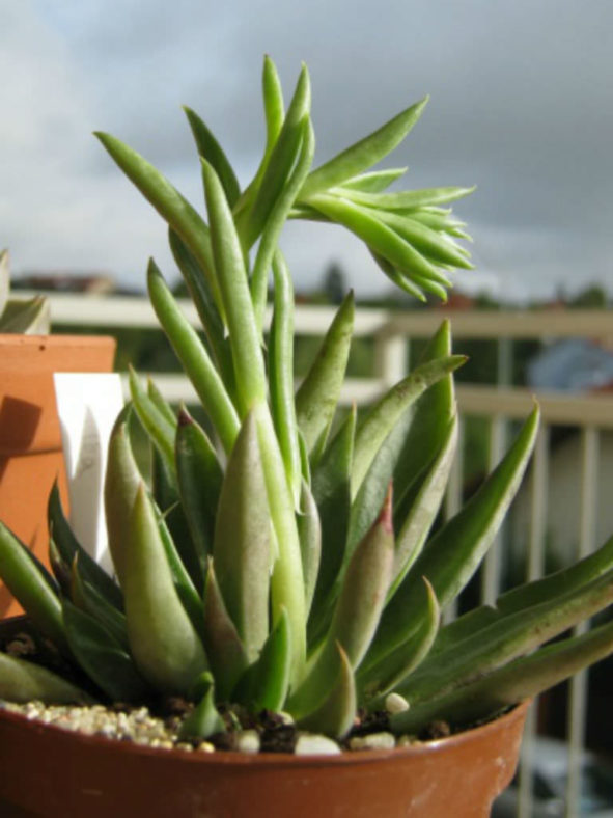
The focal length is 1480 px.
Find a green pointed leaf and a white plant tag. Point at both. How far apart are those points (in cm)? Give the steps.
Green pointed leaf: at (456, 546), depth ≈ 34.6 cm
White plant tag: at (87, 451), depth ≈ 38.2 cm
Offset in the image plane ≈ 9.4 cm
Depth offset = 38.2 − 34.6 = 3.6 cm
Straight-line distance = √(offset in the image plane² + depth offset²) = √(9.4² + 3.6²) = 10.1 cm
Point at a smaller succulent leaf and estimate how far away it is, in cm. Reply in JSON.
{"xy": [234, 296], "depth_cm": 32.2}
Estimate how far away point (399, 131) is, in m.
0.339
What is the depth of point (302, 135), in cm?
32.8
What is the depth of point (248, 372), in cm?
32.5
